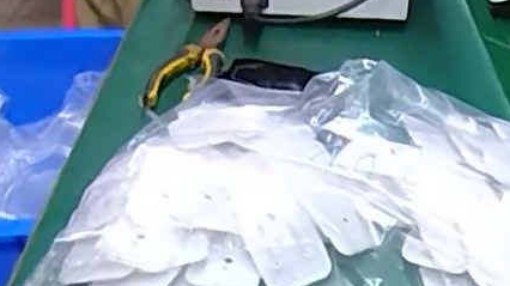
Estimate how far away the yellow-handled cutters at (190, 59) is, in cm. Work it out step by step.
Opposite edges: (229, 19), (146, 110)
Physical span: about 11.0 cm
Span in pixels = sqrt((229 - 146)^2 + (110 - 19)^2) = 123 px
Focal length: about 750 px
Depth = focal length * physical span / span in pixels = 750 * 11.0 / 123 = 67.1 cm
